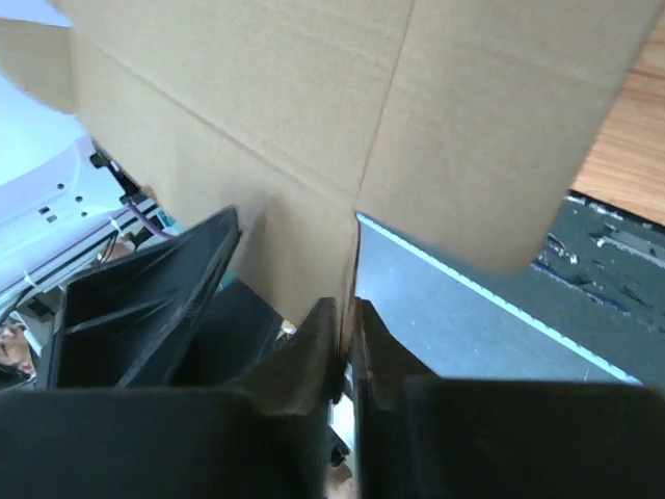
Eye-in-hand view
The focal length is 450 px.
Find the depth of the surface at (315, 200). A rough figure will do.
0.16 m
Relative to the camera, is the surface at (364, 120) farther off than the surface at (292, 291)?
No
Range to the surface at (608, 191)? A rough figure will do.
0.21 m
The surface at (292, 291) to the surface at (344, 230), how far? A rough figure will do.
0.04 m
